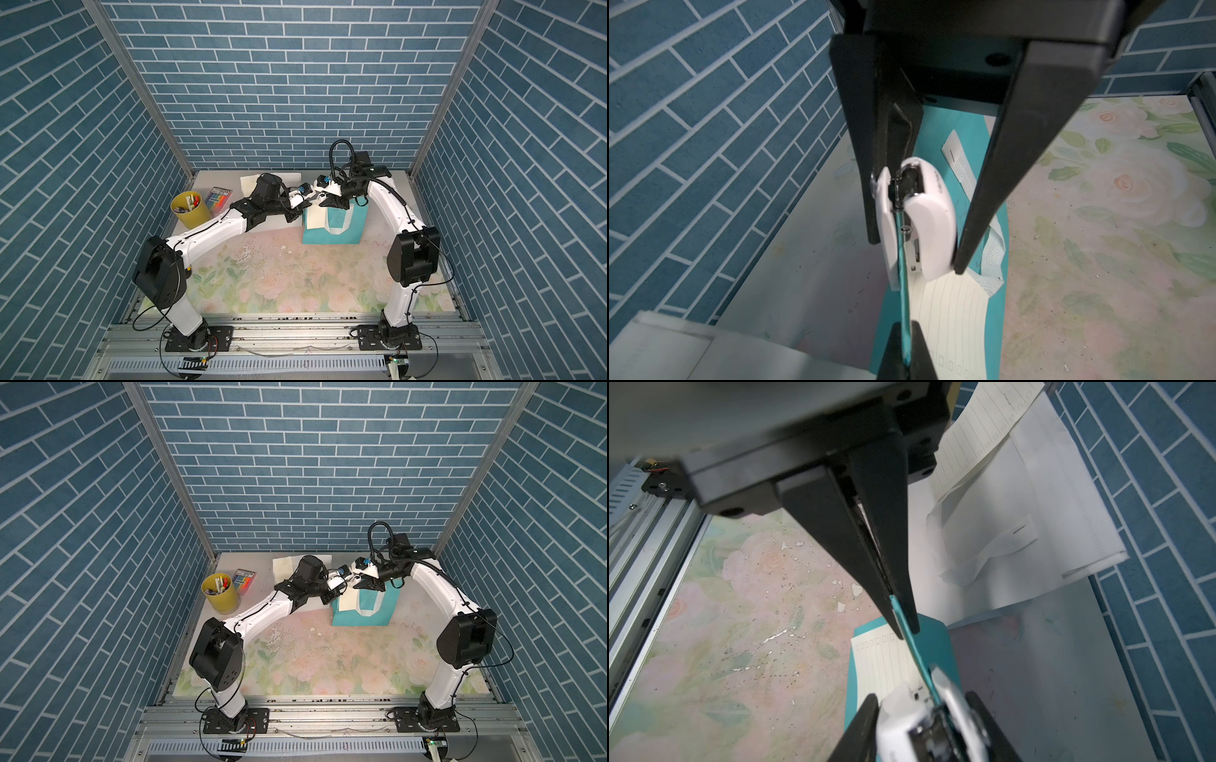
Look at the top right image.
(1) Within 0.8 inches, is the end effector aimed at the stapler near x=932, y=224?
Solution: No.
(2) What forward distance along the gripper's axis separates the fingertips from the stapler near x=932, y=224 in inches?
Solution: 0.5 inches.
